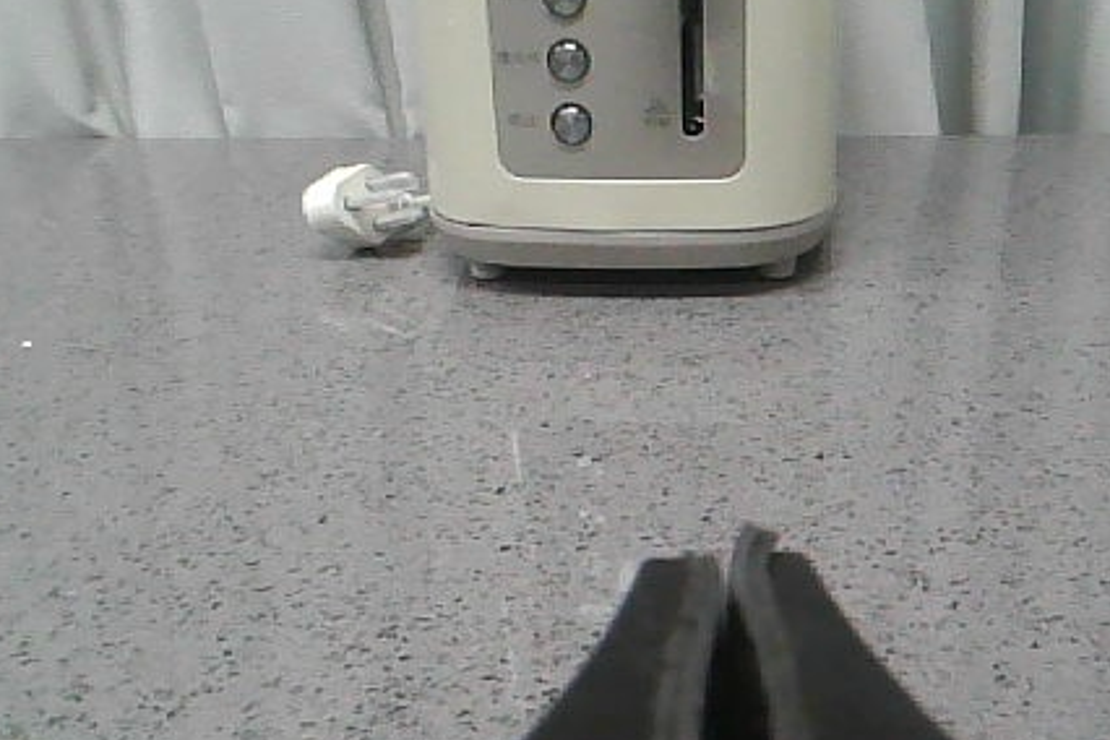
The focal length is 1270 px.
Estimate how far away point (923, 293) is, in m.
0.455
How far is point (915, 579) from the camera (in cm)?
28.4
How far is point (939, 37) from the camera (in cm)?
67.7
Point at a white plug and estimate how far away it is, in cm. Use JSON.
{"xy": [363, 204], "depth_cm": 48.8}
